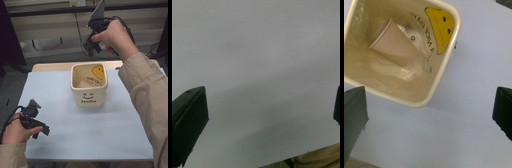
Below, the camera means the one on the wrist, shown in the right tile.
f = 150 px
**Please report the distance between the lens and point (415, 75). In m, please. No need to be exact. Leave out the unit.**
0.35

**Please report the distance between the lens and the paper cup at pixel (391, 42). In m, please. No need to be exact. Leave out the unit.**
0.28

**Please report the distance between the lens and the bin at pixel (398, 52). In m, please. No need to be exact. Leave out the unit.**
0.30

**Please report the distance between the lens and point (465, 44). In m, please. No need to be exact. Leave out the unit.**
0.37

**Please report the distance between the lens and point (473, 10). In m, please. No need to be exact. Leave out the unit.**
0.35

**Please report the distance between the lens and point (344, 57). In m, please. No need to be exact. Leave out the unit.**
0.23

